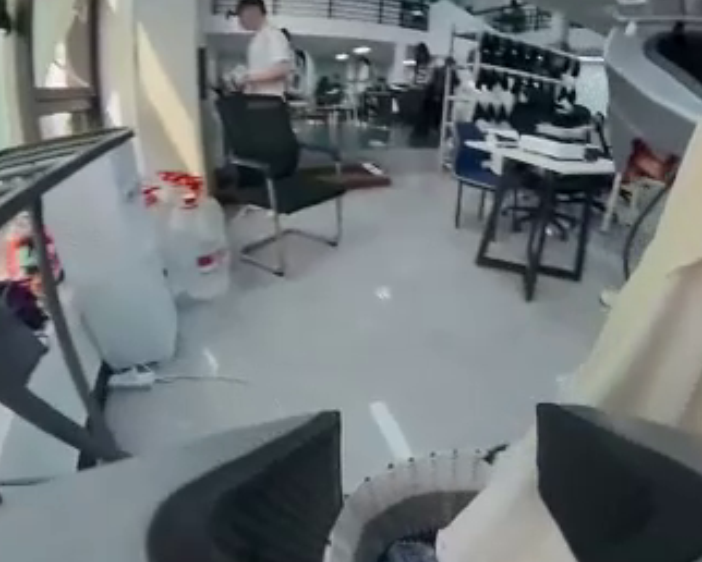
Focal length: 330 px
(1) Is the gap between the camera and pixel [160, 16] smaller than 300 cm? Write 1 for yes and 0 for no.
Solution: 1
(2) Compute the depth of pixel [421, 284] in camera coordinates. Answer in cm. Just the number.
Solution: 174.0
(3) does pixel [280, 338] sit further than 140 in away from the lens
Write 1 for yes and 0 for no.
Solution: 0
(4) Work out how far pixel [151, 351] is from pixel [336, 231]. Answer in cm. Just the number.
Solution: 141.3
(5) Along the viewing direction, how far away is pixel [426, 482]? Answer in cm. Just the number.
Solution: 58.9
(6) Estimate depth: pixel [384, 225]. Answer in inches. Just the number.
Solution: 96.9
